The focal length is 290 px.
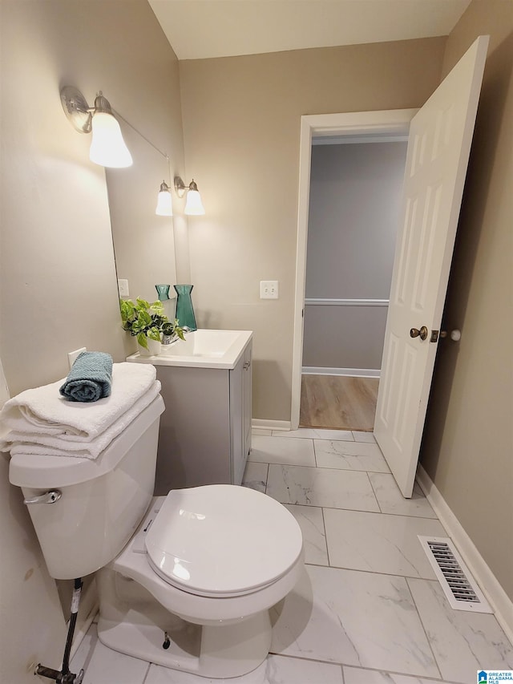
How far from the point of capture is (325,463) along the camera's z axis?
6.00 ft

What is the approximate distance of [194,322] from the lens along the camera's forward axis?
1774 mm

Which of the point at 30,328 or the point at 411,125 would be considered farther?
the point at 411,125

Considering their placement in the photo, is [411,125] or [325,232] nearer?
[411,125]

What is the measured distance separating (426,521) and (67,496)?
157cm

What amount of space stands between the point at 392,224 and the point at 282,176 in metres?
1.67

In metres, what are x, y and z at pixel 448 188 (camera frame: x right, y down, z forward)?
(0.79, -0.63, 1.21)

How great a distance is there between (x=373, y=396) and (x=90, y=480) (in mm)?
2583

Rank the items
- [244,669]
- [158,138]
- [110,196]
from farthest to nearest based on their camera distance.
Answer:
[158,138]
[110,196]
[244,669]

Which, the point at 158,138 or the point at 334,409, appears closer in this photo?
the point at 158,138

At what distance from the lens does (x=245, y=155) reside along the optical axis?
178 cm

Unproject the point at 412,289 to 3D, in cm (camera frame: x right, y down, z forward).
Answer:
(83, -28, 154)

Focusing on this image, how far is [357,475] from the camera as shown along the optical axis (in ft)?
5.64

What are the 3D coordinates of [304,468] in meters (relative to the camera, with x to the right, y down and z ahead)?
(0.29, 0.77, 1.77)

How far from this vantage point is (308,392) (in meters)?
2.86

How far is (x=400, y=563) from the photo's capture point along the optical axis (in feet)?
4.02

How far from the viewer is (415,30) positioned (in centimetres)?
148

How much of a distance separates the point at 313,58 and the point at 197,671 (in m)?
2.71

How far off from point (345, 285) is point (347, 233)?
0.52 metres

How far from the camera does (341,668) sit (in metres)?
0.91

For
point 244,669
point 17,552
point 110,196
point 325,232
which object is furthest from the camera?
point 325,232

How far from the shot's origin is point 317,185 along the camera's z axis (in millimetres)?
2883

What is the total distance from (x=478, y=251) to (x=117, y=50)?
1.66 m
